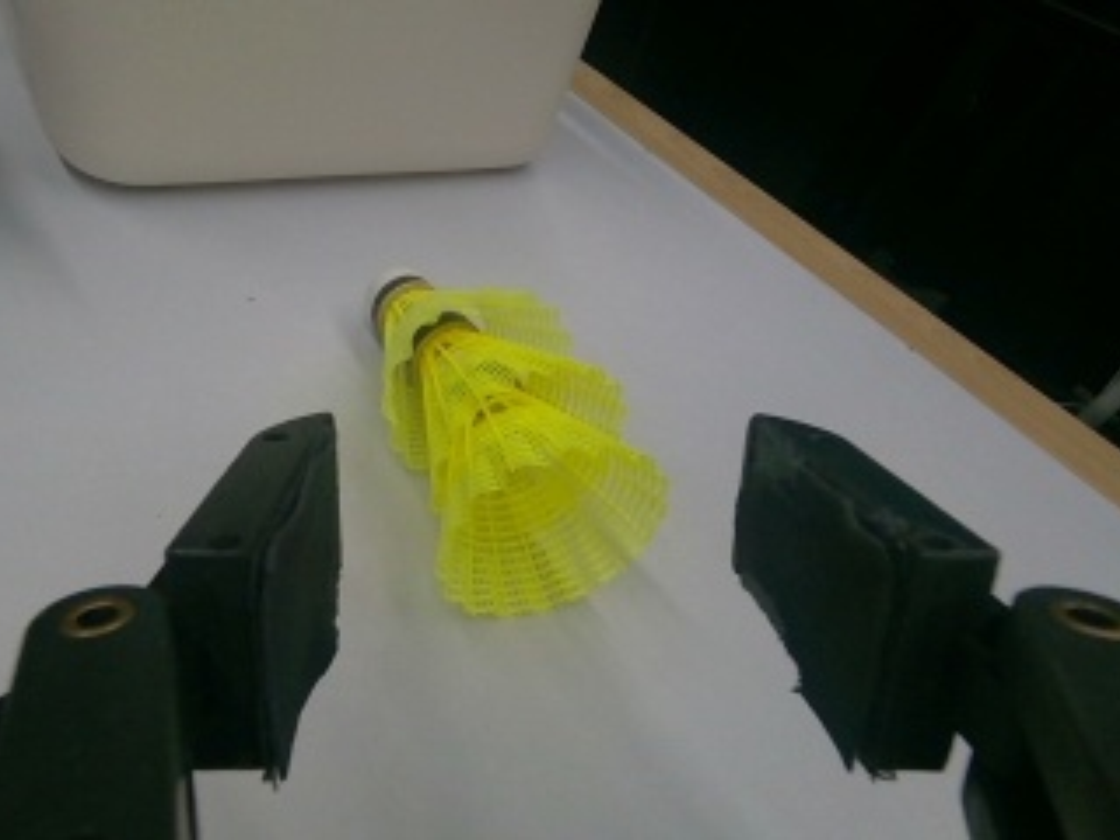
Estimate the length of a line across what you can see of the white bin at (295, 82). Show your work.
True size ≈ 23.1 cm
Edge pixels: (33, 92), (565, 92)
Size in pixels = 565 − 33 = 532 px
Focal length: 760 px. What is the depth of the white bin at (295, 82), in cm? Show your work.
Distance = focal length × true size / size in pixels = 760 × 23.1 / 532 = 33.0 cm
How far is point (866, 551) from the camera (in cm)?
7.4
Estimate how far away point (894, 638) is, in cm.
7.1
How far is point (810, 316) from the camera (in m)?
0.38
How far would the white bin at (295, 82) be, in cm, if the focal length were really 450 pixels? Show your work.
Distance = focal length × true size / size in pixels = 450 × 23.1 / 532 = 19.5 cm
